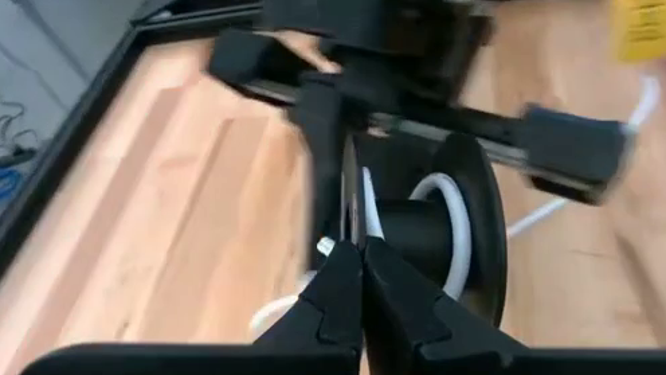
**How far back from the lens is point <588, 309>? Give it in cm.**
22.0

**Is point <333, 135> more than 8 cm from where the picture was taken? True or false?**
True

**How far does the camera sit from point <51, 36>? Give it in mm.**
1587

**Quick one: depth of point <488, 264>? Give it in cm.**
11.5

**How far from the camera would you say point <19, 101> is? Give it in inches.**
76.7

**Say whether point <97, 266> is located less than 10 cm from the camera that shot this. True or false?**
False

